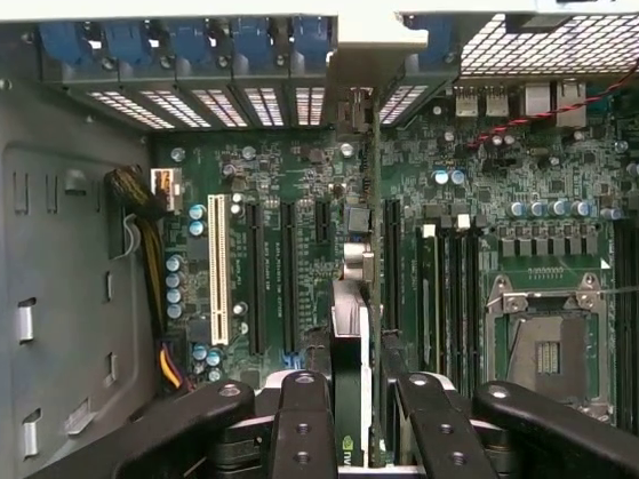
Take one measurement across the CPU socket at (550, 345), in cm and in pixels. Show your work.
Real span ~ 7.7 cm
Opposite edges: (483, 346), (606, 345)
Span in pixels = sqrt((606 - 483)**2 + (346 - 345)**2) = 123 px
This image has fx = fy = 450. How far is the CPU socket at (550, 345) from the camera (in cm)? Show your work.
Distance = focal length * real span / span in pixels = 450 * 7.7 / 123 = 28.2 cm
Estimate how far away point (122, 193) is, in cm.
19.7
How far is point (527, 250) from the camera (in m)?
0.266
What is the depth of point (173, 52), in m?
0.156
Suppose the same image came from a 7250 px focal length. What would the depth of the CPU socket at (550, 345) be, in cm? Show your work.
Distance = focal length * real span / span in pixels = 7250 * 7.7 / 123 = 453.9 cm
